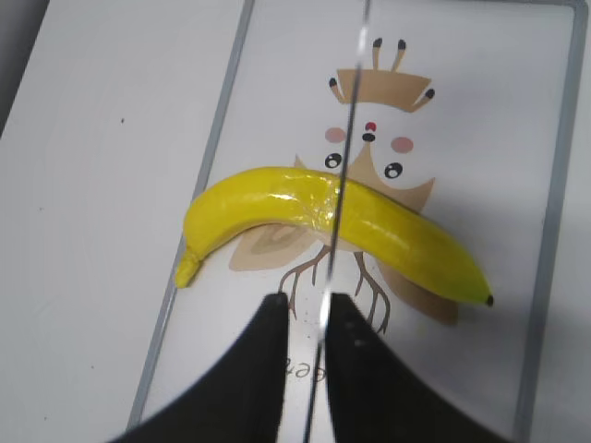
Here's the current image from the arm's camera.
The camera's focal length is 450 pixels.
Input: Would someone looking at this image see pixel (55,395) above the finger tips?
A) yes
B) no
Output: B
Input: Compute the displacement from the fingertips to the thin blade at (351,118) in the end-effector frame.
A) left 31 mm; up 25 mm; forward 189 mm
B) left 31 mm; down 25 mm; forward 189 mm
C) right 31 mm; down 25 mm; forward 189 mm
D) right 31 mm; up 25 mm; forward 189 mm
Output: D
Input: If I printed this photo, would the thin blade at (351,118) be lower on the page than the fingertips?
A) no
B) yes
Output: A
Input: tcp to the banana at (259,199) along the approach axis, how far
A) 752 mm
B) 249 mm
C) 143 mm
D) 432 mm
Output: C
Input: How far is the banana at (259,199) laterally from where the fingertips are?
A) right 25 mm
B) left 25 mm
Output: B
